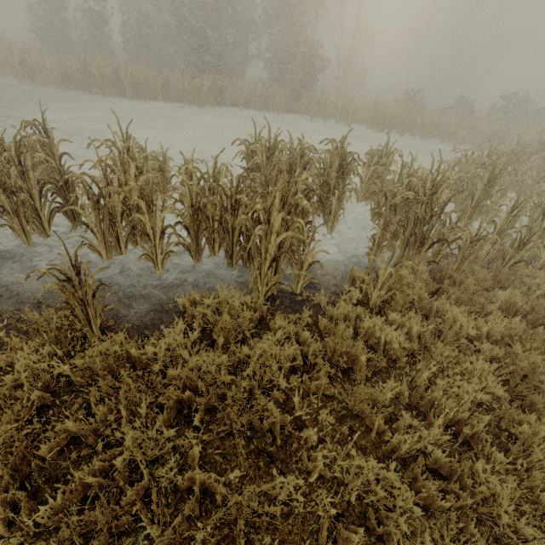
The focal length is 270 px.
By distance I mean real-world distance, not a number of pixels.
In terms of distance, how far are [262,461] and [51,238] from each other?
5.24 m

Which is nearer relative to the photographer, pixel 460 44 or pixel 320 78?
pixel 460 44

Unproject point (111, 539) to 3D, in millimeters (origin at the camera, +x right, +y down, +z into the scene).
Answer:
(-1201, 1998, 2039)

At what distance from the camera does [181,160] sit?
31.1ft

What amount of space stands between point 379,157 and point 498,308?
4.79m

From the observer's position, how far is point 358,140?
52.5 feet

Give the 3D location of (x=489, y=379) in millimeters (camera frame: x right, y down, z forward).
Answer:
(2456, 1211, 3088)

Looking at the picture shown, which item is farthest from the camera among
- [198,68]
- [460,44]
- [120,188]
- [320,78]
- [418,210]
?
[320,78]

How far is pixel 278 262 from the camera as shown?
13.4 feet

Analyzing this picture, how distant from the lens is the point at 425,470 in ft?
8.75

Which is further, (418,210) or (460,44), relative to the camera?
(460,44)

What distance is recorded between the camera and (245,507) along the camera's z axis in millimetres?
2150

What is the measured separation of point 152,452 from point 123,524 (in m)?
0.47

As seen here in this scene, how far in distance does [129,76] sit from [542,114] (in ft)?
98.2

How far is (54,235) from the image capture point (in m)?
5.09

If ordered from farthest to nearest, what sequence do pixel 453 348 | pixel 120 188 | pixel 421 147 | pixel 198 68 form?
pixel 198 68 > pixel 421 147 > pixel 120 188 > pixel 453 348

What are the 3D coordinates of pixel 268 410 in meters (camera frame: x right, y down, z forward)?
(-0.04, 1.40, 2.77)

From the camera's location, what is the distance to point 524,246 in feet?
16.1

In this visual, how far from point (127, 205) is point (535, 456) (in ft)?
18.7

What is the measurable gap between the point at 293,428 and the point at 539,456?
2.15 meters

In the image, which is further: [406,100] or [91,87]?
[406,100]

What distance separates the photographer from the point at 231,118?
16.3m

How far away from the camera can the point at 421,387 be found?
120 inches
